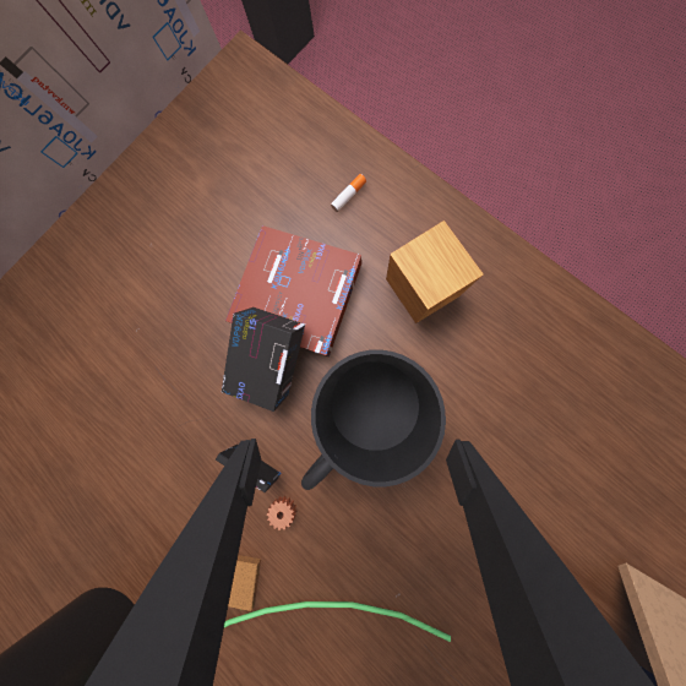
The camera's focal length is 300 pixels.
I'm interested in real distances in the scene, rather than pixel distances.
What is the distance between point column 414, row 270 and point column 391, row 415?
5.3 inches
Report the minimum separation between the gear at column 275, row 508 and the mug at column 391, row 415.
1.8 inches
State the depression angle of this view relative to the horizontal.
81 deg
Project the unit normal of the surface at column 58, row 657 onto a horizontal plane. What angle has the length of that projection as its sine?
90 deg
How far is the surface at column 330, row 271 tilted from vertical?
90 deg
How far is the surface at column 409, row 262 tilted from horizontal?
0 deg
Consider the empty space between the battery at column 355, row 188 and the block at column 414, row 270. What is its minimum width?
3.5 inches
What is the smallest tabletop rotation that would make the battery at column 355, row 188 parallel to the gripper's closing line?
47 deg
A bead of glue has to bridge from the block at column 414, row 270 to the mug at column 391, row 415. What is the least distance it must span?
1.8 inches
